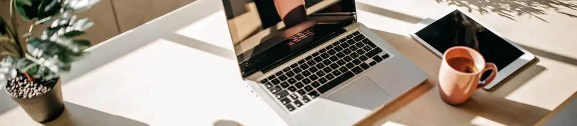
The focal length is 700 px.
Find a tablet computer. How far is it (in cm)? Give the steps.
Position in the image: (472, 39)
Opposite edges: (419, 22), (527, 63)
Size in pixels = √((527 − 419)² + (63 − 22)²) = 116 px
Actual size ≈ 23.3 cm
Depth = focal length × actual size / size in pixels = 700 × 23.3 / 116 = 140.6 cm
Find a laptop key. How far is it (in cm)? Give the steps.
Position in the image: (335, 82)
Opposite edges: (309, 94), (352, 73)
Size in pixels = √((352 − 309)² + (94 − 73)²) = 48 px
Actual size ≈ 9.1 cm
Depth = focal length × actual size / size in pixels = 700 × 9.1 / 48 = 132.7 cm
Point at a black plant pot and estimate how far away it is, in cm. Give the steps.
Position in the image: (44, 105)
Opposite edges: (24, 110), (63, 99)
Size in pixels = √((63 − 24)² + (110 − 99)²) = 41 px
Actual size ≈ 7.3 cm
Depth = focal length × actual size / size in pixels = 700 × 7.3 / 41 = 124.6 cm
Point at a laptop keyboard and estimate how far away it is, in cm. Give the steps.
Position in the image: (323, 70)
Opposite edges: (272, 93), (376, 45)
Size in pixels = √((376 − 272)² + (93 − 45)²) = 115 px
Actual size ≈ 22.1 cm
Depth = focal length × actual size / size in pixels = 700 × 22.1 / 115 = 134.5 cm
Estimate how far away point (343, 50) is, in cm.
139.2
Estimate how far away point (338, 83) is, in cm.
132.3
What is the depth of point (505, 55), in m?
1.38
